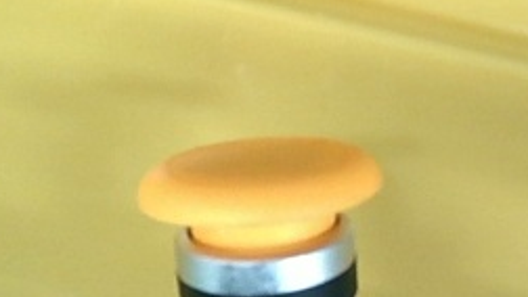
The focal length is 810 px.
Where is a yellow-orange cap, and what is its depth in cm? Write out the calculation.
Position in the image: (260, 193)
Endpoints: (139, 196), (367, 196)
Size in pixels = 367 - 139 = 228 px
Real size ≈ 3.7 cm
Depth = focal length · real size / size in pixels = 810 · 3.7 / 228 = 13.1 cm
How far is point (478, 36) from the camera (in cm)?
18.5
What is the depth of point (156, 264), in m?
0.202
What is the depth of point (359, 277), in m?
0.205
